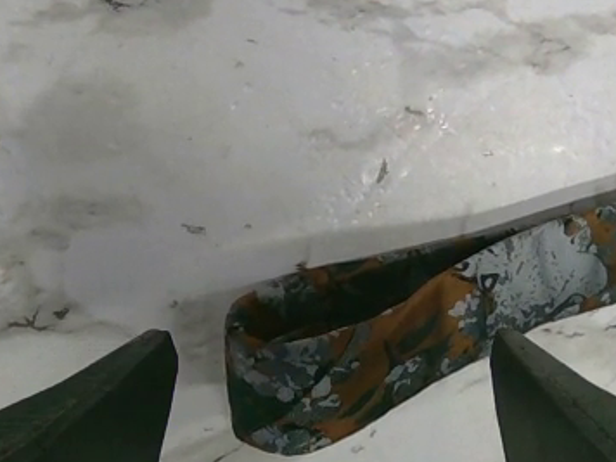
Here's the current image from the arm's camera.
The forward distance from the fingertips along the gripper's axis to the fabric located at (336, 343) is 0.4 in.
